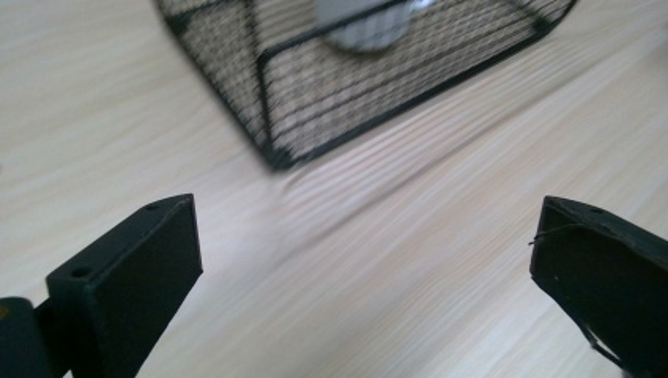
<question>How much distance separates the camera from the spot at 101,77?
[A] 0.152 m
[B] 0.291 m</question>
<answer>[B] 0.291 m</answer>
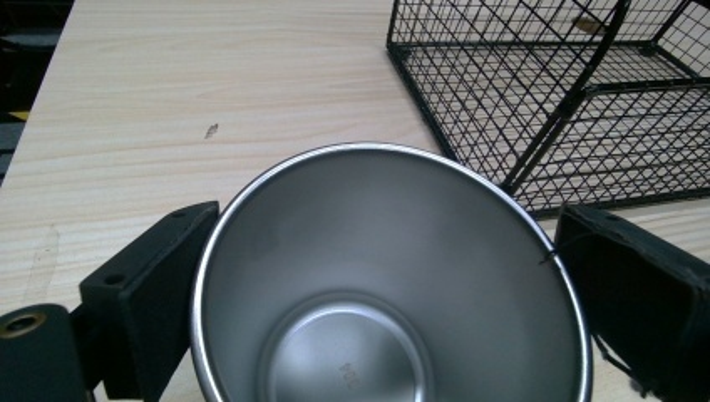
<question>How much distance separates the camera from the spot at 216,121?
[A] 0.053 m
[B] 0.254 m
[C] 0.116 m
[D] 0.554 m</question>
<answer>[B] 0.254 m</answer>
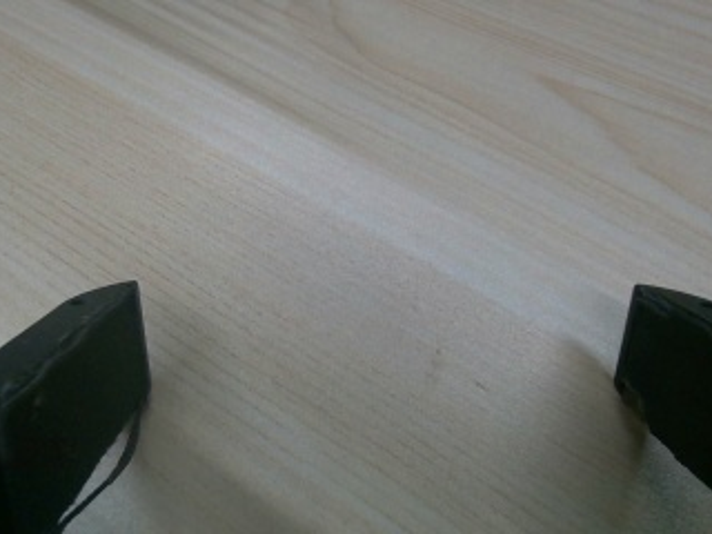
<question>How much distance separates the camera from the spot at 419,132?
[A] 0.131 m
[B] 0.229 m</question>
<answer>[A] 0.131 m</answer>
